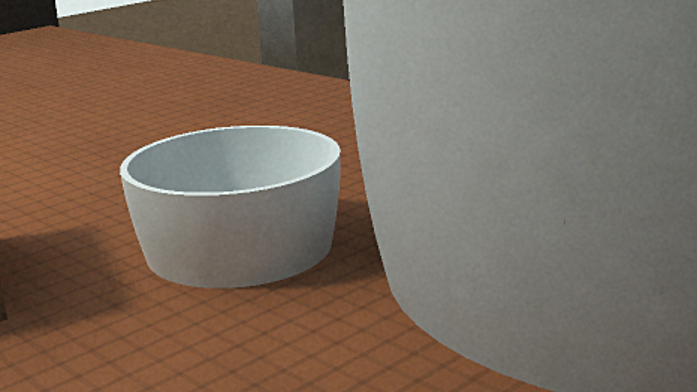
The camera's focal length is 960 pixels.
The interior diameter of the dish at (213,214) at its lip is 3.1 inches.
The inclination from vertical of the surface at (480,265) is 7°.
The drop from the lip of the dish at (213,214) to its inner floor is 1.4 inches.
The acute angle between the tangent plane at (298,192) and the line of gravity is 3°.
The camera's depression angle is 20°.
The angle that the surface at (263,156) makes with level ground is 84°.
